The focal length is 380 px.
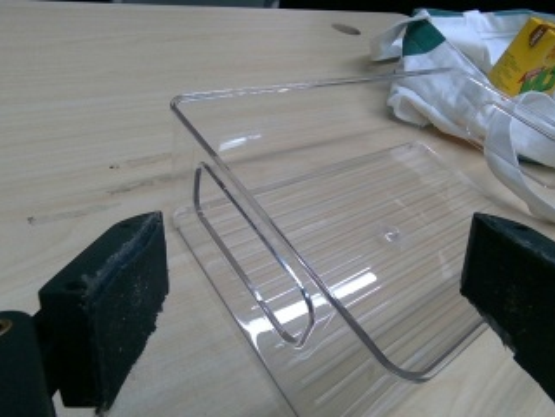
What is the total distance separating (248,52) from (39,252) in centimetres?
33.2

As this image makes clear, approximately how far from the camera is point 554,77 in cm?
41.1

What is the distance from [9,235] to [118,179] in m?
0.070

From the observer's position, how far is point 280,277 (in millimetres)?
217

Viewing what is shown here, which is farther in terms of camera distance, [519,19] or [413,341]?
[519,19]

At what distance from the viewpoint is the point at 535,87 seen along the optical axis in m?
0.413

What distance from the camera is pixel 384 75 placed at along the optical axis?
0.407 m

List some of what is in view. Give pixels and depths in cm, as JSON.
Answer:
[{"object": "tray", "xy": [401, 261], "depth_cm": 24.8}]

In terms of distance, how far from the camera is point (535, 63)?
0.383m

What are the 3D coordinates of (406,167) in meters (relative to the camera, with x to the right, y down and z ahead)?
(0.115, -0.036, 0.334)

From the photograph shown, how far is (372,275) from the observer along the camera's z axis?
0.769 feet

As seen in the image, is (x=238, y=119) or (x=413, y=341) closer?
(x=413, y=341)

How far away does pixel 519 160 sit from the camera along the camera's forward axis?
38.2 centimetres

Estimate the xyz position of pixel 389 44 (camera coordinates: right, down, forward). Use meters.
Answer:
(0.129, -0.189, 0.430)

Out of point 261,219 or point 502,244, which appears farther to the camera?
point 261,219

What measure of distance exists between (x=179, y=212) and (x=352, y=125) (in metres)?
0.206

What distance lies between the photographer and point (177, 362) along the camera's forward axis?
0.171 metres
